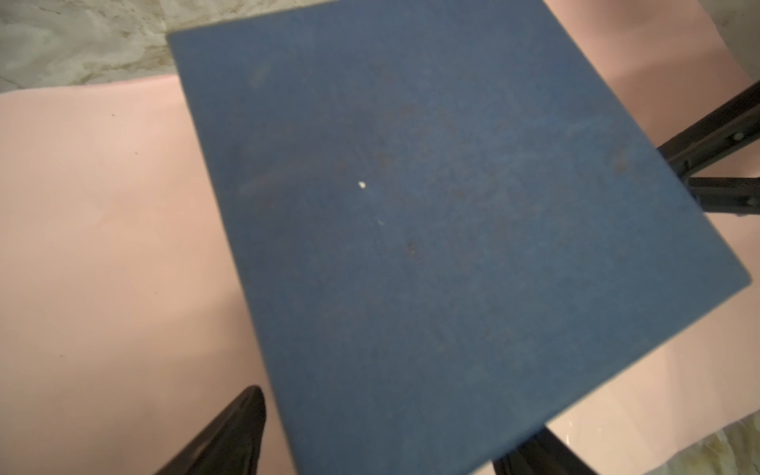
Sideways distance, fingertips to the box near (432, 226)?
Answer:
1.6 cm right.
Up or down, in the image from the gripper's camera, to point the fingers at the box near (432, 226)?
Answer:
Camera frame says up.
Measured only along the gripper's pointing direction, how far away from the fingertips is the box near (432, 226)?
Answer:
About 0.6 cm along the axis.
